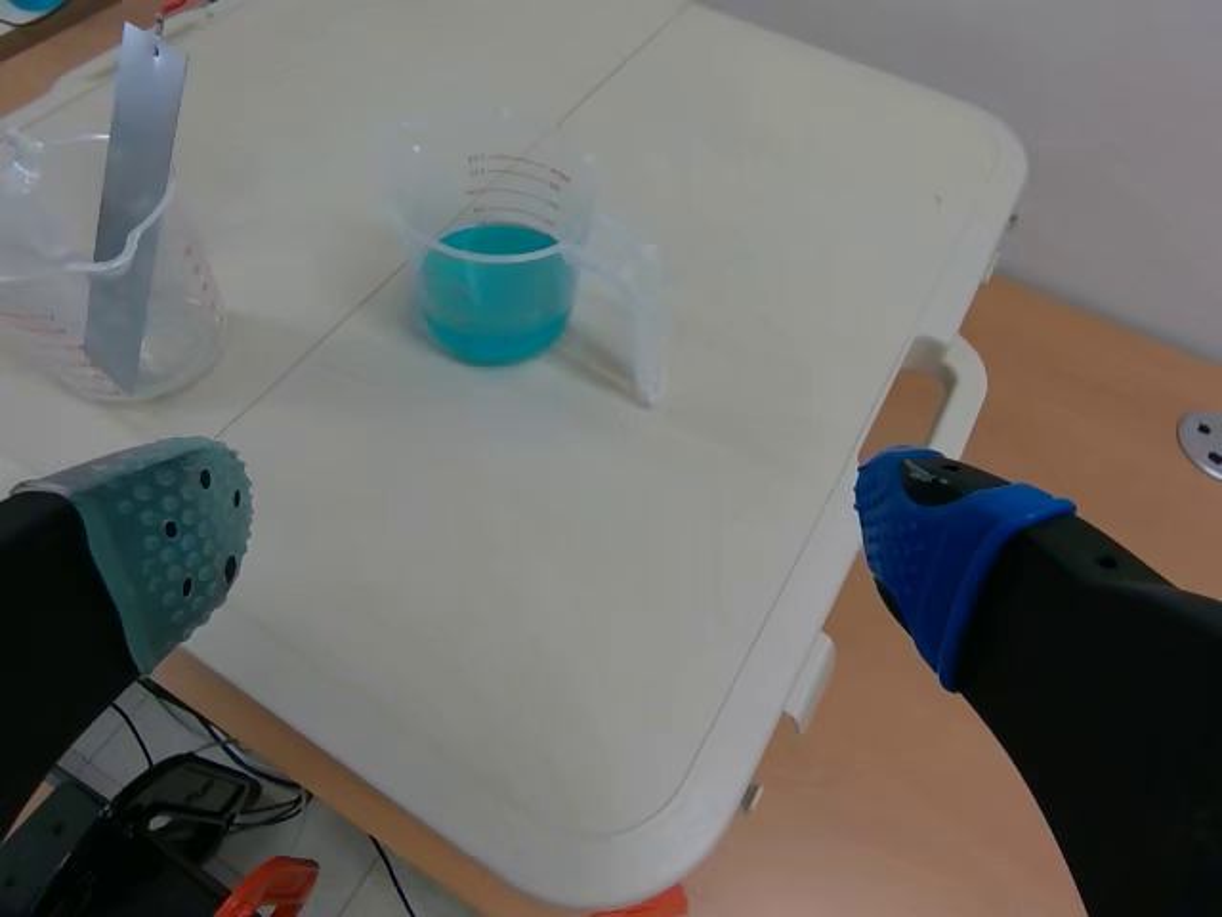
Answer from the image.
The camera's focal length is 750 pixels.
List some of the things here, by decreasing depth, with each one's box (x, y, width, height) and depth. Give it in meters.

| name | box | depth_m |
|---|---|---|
| clear plastic measuring cup | [390, 109, 274, 296] | 0.375 |
| clear plastic measuring cup | [0, 130, 223, 271] | 0.323 |

